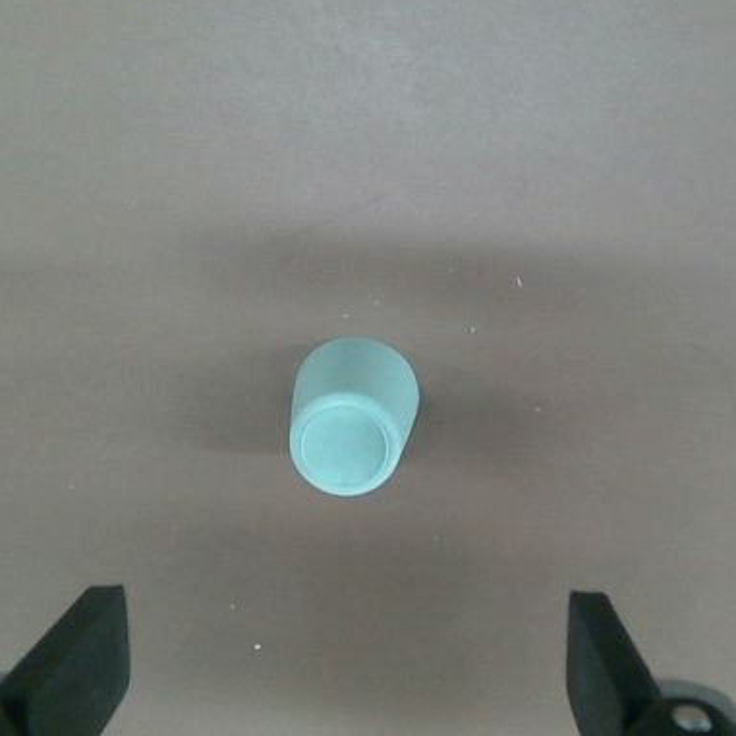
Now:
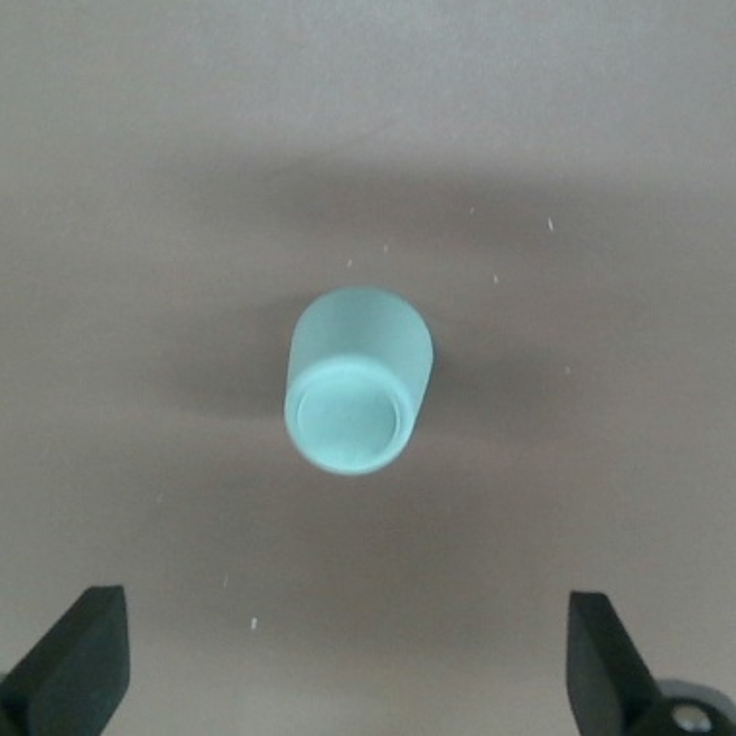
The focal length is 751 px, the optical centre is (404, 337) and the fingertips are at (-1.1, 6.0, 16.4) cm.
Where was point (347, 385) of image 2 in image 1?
[343, 417]
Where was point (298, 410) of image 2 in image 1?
[301, 439]
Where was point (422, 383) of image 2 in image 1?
[409, 418]
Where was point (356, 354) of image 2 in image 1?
[351, 392]
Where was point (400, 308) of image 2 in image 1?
[390, 354]
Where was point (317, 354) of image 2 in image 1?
[318, 392]
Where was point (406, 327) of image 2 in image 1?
[395, 370]
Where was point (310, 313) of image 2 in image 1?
[311, 358]
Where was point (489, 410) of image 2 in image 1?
[469, 445]
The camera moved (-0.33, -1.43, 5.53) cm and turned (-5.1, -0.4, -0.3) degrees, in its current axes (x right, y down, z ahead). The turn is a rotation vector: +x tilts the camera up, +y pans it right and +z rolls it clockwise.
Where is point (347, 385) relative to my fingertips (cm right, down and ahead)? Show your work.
Same point in image 1: (343, 417)
Lens distortion: small
Corrected for the turn = (343, 417) rotated by (5.1, 0.4, 0.3) degrees = (348, 350)
Shift in y = 350 - 385 = -35 px
Pixels from centre = 350 - 337 = 13 px
Depth = (focal length · move down - pixels from centre · move ahead) / shift = (751 · (-1.43) - 13 · 5.53) / (-35) = (-1073.93 - 71.89) / (-35) = -1145.82 / (-35) = 32.7 cm
Right of the camera = (x - centre x) · depth / focal length = (347 - 404) · 32.7 / 751 = -2.5 cm
Down from the camera = (y - centre y) · depth / focal length = (385 - 337) · 32.7 / 751 = 2.1 cm
Offset = (right, down, depth) - fingertips = (-2.5, 2.1, 32.7) - (-1.1, 6.0, 16.4) = (-1.4, -3.9, 16.3) cm
Would the fingertips close on that exact spot? no
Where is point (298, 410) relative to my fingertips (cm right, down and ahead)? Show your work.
Same point in image 1: (301, 439)
Lens distortion: small
Corrected for the turn = (301, 439) rotated by (5.1, 0.4, 0.3) degrees = (307, 371)
Shift in y = 371 - 410 = -39 px
Pixels from centre = 371 - 337 = 34 px
Depth = (focal length · move down - pixels from centre · move ahead) / shift = (751 · (-1.43) - 34 · 5.53) / (-39) = (-1073.93 - 188.02) / (-39) = -1261.95 / (-39) = 32.4 cm
Right of the camera = (x - centre x) · depth / focal length = (298 - 404) · 32.4 / 751 = -4.6 cm
Down from the camera = (y - centre y) · depth / focal length = (410 - 337) · 32.4 / 751 = 3.1 cm
Offset = (right, down, depth) - fingertips = (-4.6, 3.1, 32.4) - (-1.1, 6.0, 16.4) = (-3.5, -2.9, 16.0) cm
Would the fingertips close on that exact spot? no
